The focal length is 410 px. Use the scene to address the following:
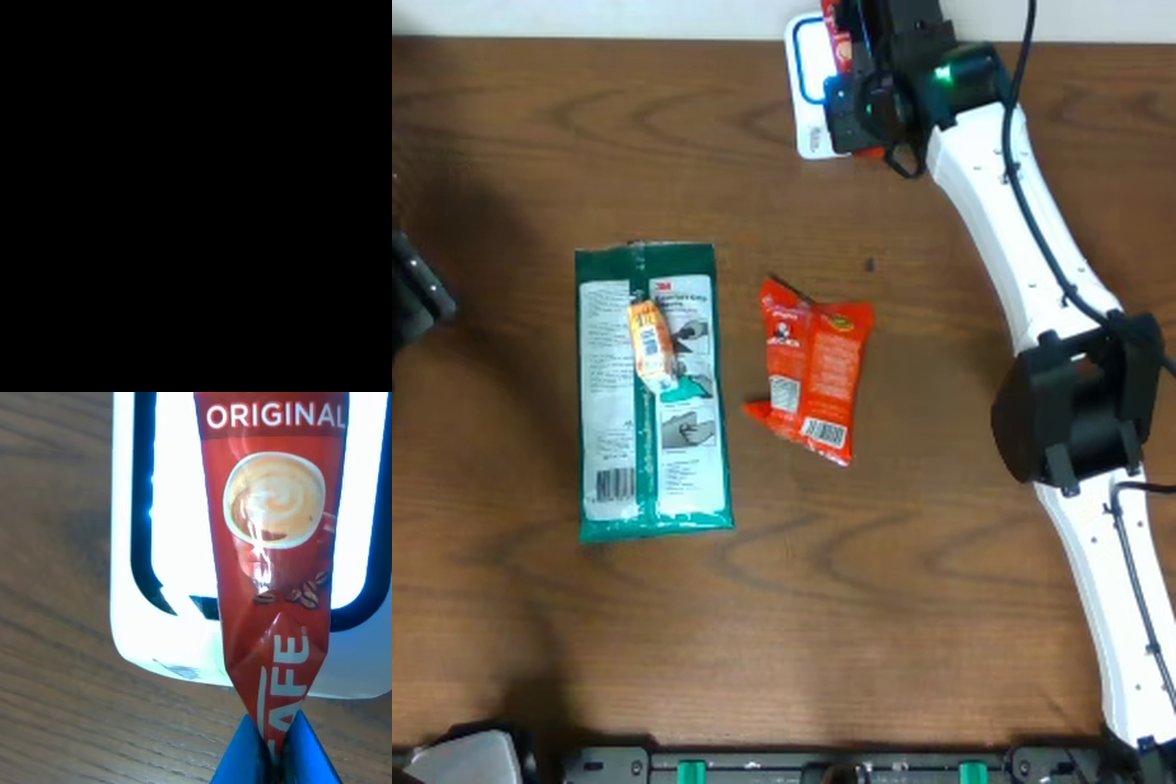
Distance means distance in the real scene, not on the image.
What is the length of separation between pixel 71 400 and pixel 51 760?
0.173 m

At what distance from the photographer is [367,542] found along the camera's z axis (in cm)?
10.3

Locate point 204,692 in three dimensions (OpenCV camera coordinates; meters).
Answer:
(0.004, 0.046, 0.181)

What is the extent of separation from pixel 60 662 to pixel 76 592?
3.3 centimetres

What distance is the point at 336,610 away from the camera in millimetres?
107

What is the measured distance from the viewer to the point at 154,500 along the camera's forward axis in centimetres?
11.9

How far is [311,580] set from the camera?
0.233 feet

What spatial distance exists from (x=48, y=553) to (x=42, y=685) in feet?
0.202

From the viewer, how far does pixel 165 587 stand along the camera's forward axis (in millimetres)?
121

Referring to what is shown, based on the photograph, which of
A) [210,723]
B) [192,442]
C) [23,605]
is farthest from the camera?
[23,605]

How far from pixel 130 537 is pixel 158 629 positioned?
2.7cm

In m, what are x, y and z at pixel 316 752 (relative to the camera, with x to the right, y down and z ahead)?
(0.021, 0.029, 0.070)

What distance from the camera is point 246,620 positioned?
2.92 inches

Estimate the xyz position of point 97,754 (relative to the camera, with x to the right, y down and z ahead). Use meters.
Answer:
(-0.042, 0.073, 0.188)

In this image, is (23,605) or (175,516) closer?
(175,516)

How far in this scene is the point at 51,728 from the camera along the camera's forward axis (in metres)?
0.195

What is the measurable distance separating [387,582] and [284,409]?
0.060 meters

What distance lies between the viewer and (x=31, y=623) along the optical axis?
20.6 centimetres

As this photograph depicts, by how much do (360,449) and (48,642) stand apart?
160mm

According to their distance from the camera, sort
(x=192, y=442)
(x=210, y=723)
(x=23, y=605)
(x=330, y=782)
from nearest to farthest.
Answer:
(x=330, y=782)
(x=192, y=442)
(x=210, y=723)
(x=23, y=605)

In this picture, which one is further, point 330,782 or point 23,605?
point 23,605

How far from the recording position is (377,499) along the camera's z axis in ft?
0.334
